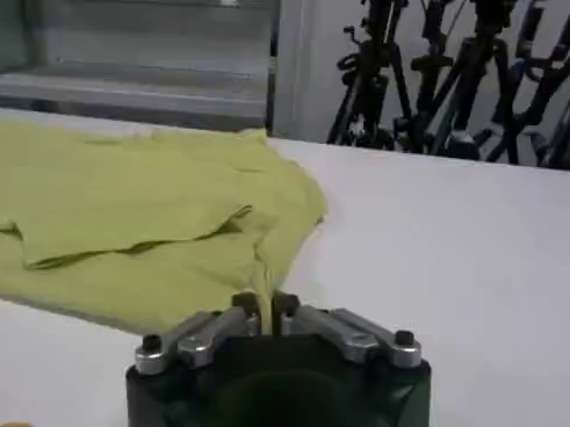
If I'm looking through this camera, how far away is the spot at pixel x=381, y=209?
(A) 0.58 m
(B) 1.41 m
(C) 0.90 m
(D) 0.37 m
Answer: (D)
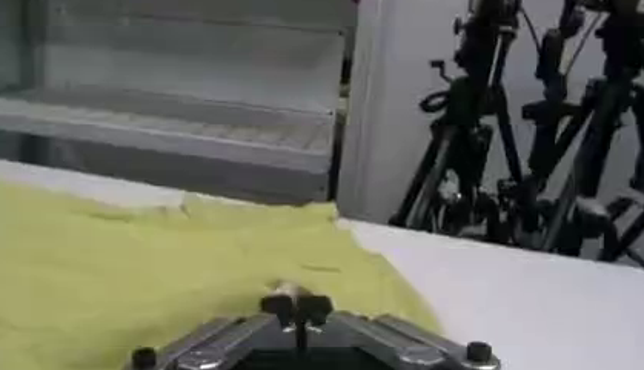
If I'm looking through this camera, how far away is the spot at pixel x=119, y=74?
(A) 1.38 m
(B) 0.68 m
(C) 0.33 m
Answer: (A)
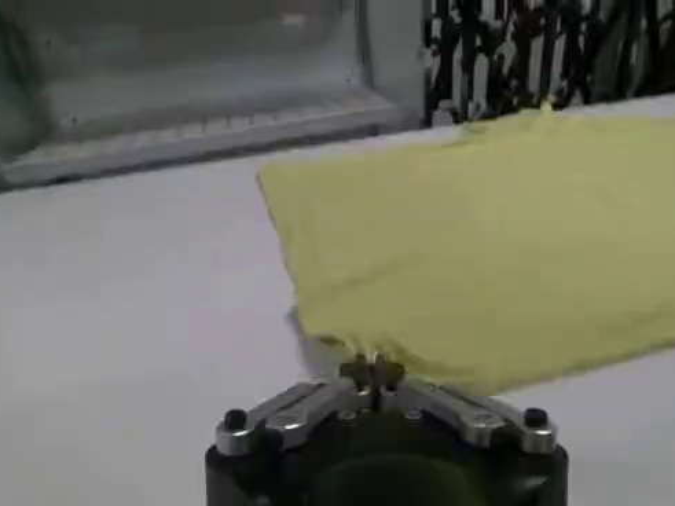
If I'm looking through this camera, how far away is the spot at pixel x=600, y=344?
(A) 0.25 m
(B) 0.40 m
(C) 0.15 m
Answer: (A)
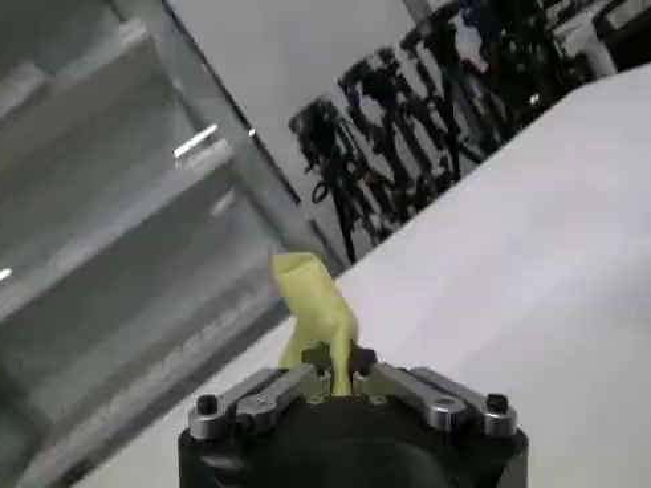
If I'm looking through this camera, how far away is the spot at pixel x=409, y=40?
(A) 14.44 m
(B) 1.50 m
(C) 3.19 m
(D) 6.79 m
Answer: (B)
